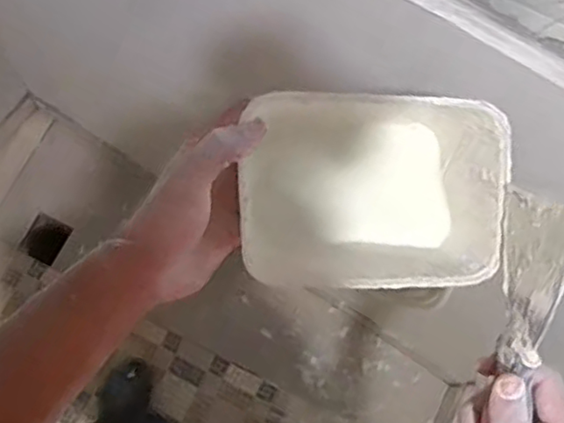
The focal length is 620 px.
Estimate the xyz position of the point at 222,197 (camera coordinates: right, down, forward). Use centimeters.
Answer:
(-3.9, -0.9, 40.4)

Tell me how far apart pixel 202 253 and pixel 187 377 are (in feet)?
3.69

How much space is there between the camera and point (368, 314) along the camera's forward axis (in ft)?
4.85

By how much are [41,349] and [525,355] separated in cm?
29.6

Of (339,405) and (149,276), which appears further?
(339,405)

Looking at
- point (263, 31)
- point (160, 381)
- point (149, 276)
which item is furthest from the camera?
point (160, 381)

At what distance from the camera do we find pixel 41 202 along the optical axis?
163.2 cm

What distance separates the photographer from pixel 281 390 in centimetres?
147.9

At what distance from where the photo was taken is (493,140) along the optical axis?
409 millimetres

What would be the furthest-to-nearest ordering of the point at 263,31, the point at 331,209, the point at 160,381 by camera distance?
the point at 160,381, the point at 263,31, the point at 331,209

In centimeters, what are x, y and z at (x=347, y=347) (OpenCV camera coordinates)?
(15.1, 31.7, 148.3)

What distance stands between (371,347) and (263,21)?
99.9cm

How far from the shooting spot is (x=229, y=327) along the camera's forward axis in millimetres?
1484

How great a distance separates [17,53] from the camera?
1.42 m

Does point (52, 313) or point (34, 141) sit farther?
point (34, 141)

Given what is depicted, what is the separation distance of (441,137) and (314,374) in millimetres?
1115

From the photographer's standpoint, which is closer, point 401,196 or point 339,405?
point 401,196

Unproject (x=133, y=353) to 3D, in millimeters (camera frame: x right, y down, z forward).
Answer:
(-343, 326, 1433)

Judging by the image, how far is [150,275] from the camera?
38.5 centimetres

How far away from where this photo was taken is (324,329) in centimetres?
148.9

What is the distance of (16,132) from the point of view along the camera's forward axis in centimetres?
152.2

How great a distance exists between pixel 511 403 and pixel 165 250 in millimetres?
223

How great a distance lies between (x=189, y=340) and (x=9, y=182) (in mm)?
619
